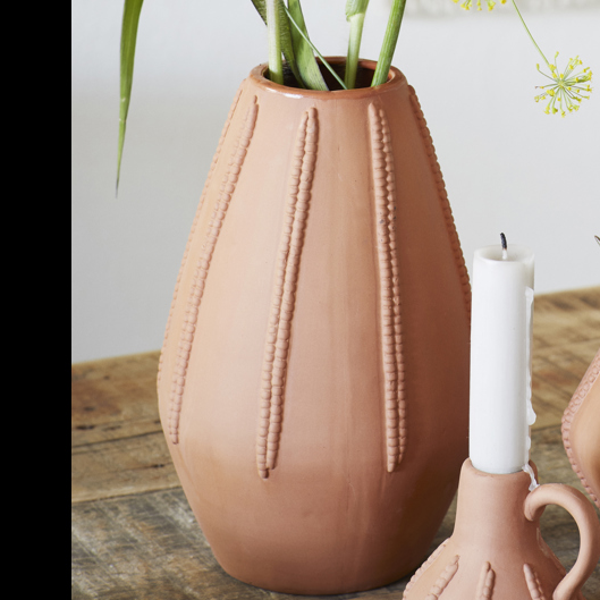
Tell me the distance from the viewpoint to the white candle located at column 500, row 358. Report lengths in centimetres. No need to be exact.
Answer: 85
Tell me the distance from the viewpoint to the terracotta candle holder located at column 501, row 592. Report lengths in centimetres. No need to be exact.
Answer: 85
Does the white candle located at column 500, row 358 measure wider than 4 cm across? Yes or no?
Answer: no
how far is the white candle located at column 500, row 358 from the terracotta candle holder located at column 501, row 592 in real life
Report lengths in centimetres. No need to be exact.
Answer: 9
